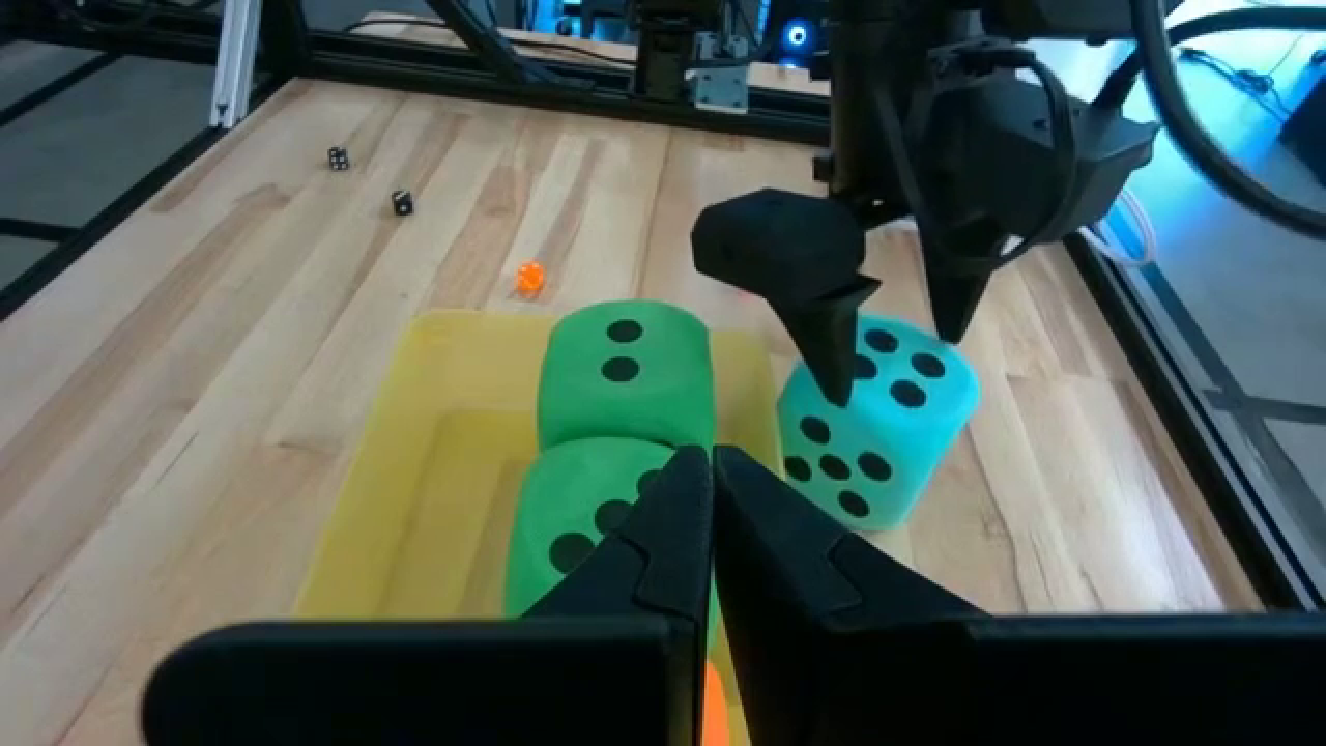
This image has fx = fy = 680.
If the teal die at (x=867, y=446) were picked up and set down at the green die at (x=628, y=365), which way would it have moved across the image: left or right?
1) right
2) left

2) left

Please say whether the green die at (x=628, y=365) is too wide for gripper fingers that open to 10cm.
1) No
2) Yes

1) No

